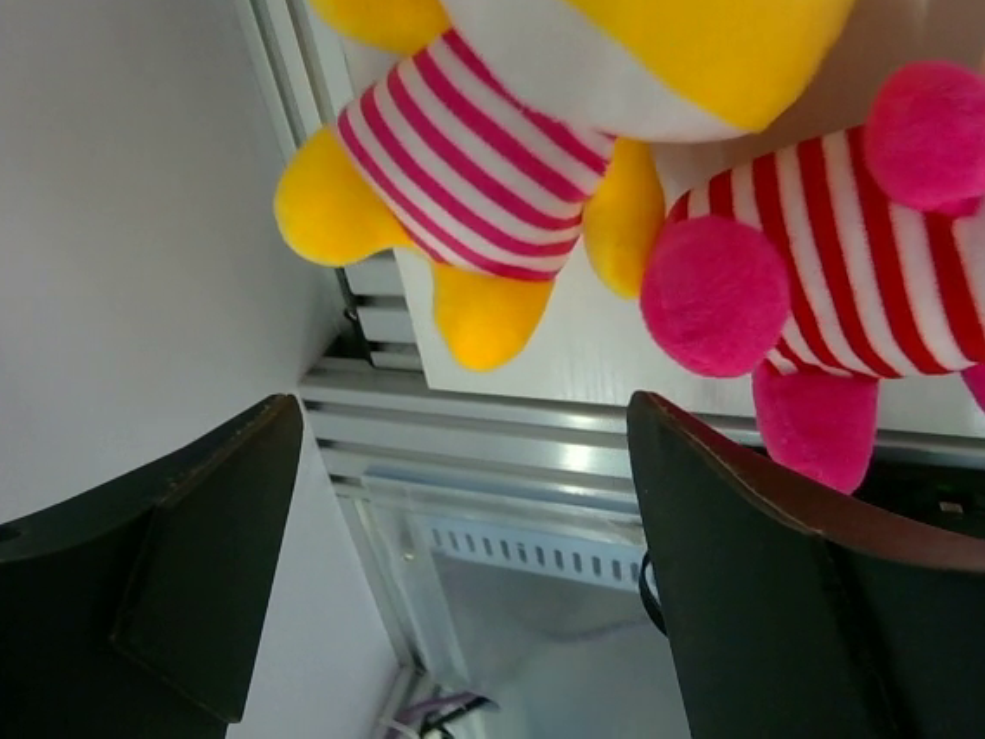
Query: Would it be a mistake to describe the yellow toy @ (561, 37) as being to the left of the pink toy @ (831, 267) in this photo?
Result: no
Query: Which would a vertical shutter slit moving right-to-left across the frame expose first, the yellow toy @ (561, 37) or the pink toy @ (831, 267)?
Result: the pink toy
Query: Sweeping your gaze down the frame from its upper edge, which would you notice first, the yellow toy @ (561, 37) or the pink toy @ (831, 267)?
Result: the yellow toy
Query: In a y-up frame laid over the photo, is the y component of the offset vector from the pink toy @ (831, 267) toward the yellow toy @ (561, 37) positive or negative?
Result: positive
